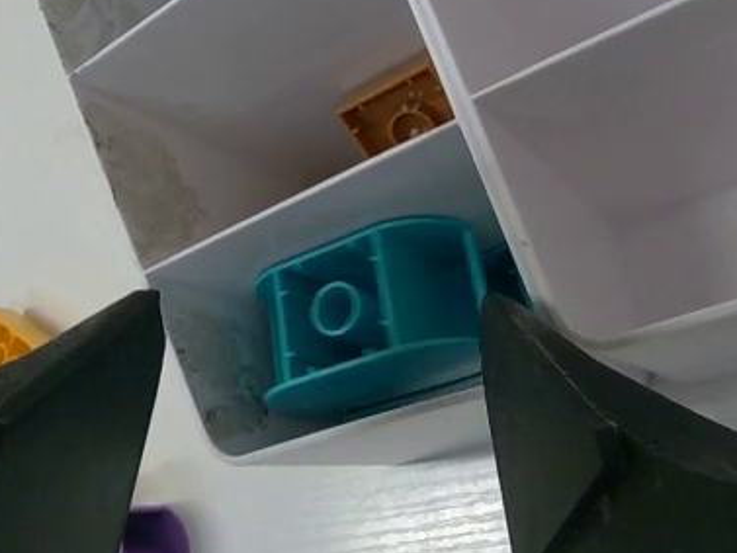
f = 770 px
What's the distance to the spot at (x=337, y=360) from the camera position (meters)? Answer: about 0.189 m
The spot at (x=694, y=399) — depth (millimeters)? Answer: about 198 mm
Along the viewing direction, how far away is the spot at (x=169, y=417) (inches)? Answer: about 12.0 in
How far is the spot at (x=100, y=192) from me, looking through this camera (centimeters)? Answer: about 36.6 cm
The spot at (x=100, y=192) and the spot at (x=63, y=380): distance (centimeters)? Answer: about 28.5 cm
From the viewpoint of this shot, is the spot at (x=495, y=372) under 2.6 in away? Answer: no
